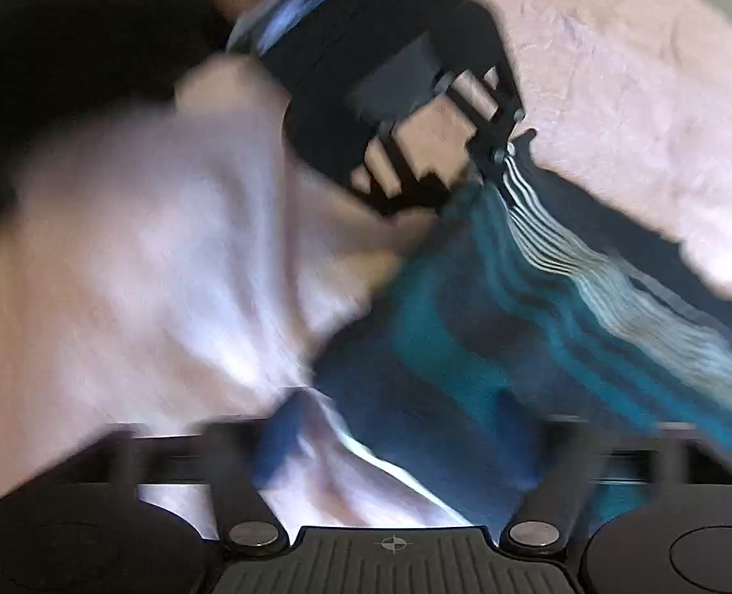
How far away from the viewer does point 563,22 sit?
Maybe 45.3 centimetres.
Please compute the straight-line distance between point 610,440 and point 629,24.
Straight line: 65.8 centimetres.
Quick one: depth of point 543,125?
I'd estimate 33.7 centimetres.
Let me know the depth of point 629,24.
It's roughly 50.0 centimetres from the lens.
